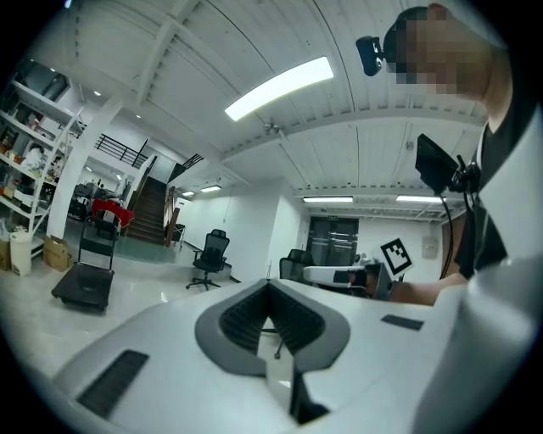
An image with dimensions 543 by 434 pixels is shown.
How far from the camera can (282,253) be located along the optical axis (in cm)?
338.7

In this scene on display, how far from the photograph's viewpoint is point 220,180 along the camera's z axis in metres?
4.195

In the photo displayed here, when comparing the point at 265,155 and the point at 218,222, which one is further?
the point at 218,222

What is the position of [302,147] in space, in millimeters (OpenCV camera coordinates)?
(590, -1247, 2084)

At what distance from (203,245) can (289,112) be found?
186.59 inches

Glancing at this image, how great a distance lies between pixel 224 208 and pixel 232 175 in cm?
115.2

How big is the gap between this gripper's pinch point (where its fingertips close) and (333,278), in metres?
0.127

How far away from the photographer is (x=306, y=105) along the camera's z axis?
1.291 meters

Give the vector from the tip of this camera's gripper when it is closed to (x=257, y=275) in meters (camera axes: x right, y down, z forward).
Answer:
(-0.282, 1.285, 2.720)

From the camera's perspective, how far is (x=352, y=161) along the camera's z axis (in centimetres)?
201.6

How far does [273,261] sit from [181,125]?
3.587 metres

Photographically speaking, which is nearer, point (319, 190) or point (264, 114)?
point (264, 114)

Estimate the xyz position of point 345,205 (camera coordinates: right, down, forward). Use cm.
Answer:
(250.3, -39.9, 383.4)

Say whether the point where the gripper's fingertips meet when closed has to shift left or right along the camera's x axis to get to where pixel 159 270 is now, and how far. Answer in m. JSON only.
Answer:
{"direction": "left", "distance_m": 2.045}

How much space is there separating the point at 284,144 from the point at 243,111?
1.099 metres

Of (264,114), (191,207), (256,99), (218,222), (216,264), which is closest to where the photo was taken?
(256,99)

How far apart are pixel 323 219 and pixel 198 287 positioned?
188.93 inches

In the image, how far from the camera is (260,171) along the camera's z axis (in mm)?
3223

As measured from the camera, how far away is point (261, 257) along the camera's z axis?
2.923 m

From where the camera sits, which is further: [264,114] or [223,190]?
[223,190]

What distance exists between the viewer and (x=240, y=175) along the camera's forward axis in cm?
327.5

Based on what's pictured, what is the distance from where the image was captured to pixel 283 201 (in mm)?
3314

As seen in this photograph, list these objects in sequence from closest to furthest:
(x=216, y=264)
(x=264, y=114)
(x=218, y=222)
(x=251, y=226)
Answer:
(x=264, y=114) < (x=216, y=264) < (x=251, y=226) < (x=218, y=222)

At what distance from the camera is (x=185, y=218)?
18.004ft

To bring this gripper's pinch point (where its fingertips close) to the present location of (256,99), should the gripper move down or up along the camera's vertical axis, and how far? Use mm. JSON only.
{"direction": "up", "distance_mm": 1236}

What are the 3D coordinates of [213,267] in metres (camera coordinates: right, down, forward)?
(-1.037, 0.926, 2.186)

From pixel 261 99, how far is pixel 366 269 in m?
1.526
